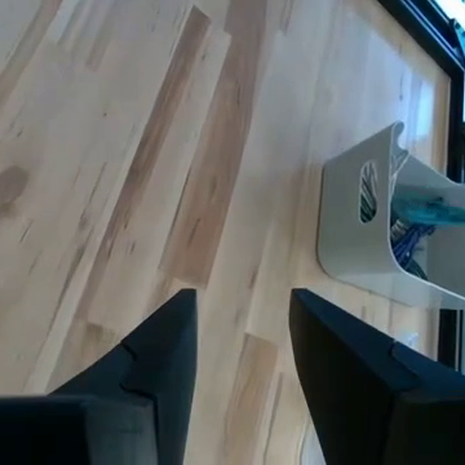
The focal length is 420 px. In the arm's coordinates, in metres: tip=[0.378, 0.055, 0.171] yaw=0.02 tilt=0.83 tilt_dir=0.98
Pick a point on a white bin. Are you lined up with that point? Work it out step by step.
White bin: at (358, 260)
Where the gripper would land if lowered straight down: (69, 334)
Error right in the picture ≈ 0.225 m
Error up in the picture ≈ 0.066 m
Picture right, in the arm's axes = (cos(yaw), sin(yaw)) = (cos(0.02), sin(0.02)) = (1.000, 0.020)
Picture up, in the arm's axes = (-sin(yaw), cos(yaw)) = (-0.020, 1.000)
Move = error right · picture right + error up · picture up = 0.225 · (1.000, 0.020) + 0.066 · (-0.020, 1.000) = (0.224, 0.071) m
New position = tip + move = (0.378, 0.055) + (0.224, 0.071) = (0.602, 0.126) m
Length of the move = √(0.224² + 0.071²) = 0.235 m
Lined up (within 0.02 m)? 0.235 ≥ 0.02, so no
